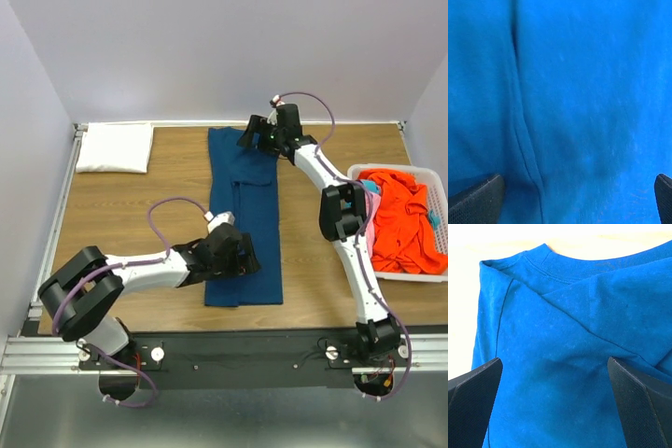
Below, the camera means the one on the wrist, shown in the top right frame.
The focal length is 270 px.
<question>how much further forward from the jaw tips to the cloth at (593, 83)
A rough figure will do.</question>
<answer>2 inches.</answer>
